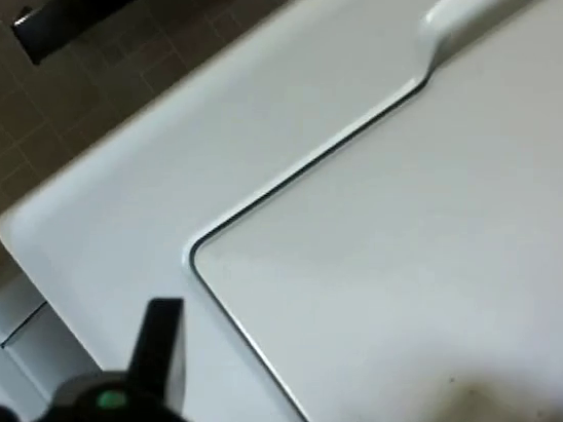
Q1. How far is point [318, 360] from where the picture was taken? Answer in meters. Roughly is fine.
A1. Approx. 0.46 meters.

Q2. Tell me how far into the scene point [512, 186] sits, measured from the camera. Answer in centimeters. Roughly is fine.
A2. Approx. 44 centimeters.

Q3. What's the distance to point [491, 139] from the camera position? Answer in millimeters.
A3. Approx. 432 millimeters.

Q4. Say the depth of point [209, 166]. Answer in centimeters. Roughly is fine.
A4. Approx. 44 centimeters.

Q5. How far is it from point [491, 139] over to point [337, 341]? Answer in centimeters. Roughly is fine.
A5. Approx. 15 centimeters.

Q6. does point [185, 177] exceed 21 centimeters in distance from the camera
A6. Yep.

